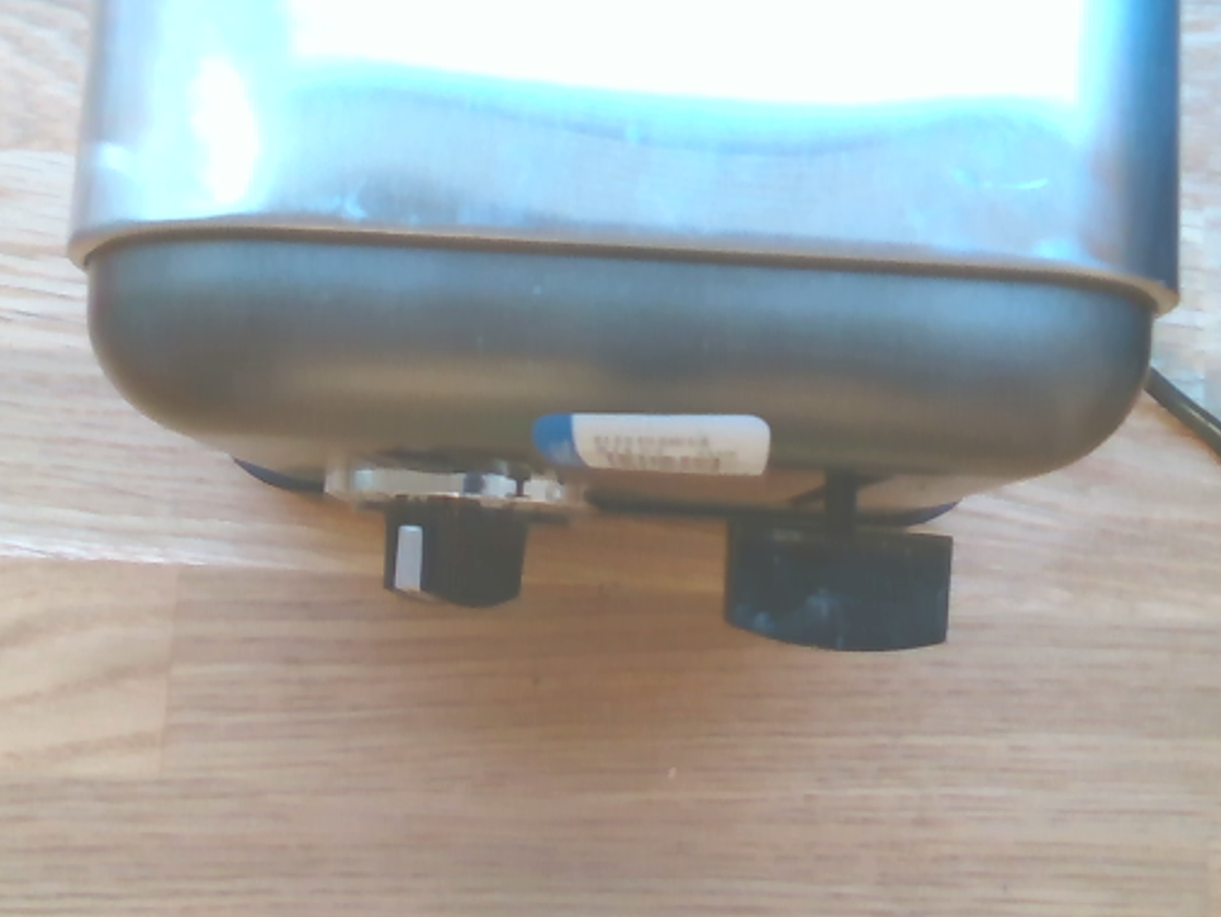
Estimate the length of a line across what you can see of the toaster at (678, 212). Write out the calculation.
Actual size: about 14.8 cm
Endpoints: (76, 212), (1176, 212)
Size in the image = 1176 - 76 = 1100 px
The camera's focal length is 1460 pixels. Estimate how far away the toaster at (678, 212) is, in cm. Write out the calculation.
Distance = focal length * actual size / size in the image = 1460 * 14.8 / 1100 = 19.6 cm
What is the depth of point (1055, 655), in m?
0.352
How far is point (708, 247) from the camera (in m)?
0.187
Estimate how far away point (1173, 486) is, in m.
0.358
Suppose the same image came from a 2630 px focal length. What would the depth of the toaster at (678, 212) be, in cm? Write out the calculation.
Distance = focal length * actual size / size in the image = 2630 * 14.8 / 1100 = 35.4 cm
